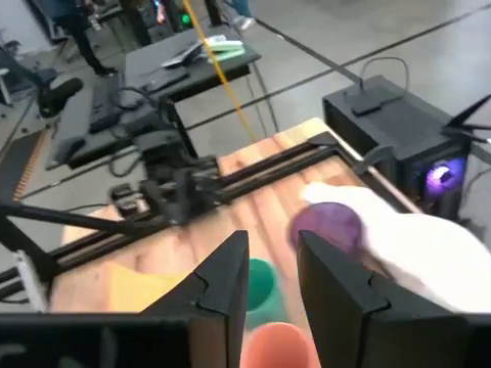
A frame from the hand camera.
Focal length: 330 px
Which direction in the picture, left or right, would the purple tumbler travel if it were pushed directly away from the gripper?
right

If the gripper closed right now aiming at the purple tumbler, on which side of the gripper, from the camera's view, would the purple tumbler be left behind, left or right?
right

